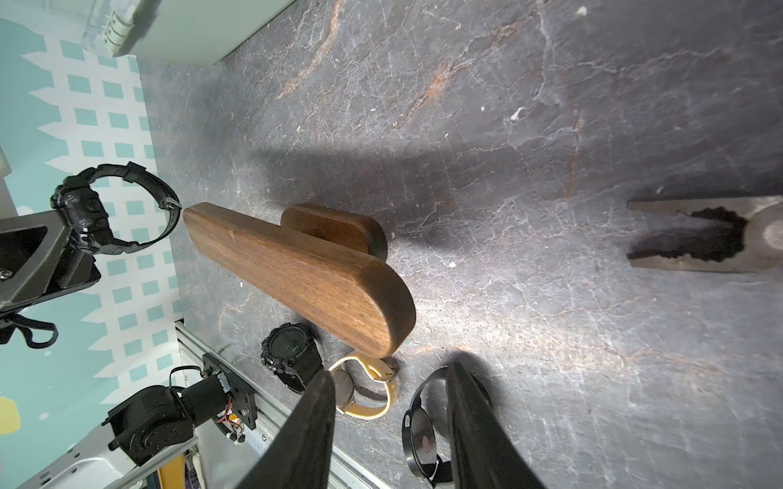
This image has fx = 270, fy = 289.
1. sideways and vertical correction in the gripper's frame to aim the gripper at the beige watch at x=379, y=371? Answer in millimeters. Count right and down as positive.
(-6, 114)
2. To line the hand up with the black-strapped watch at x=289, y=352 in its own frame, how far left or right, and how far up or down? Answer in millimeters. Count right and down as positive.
(-103, 144)
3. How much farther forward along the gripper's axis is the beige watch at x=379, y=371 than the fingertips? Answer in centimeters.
10.1
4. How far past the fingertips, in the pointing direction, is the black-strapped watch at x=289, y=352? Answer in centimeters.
14.6
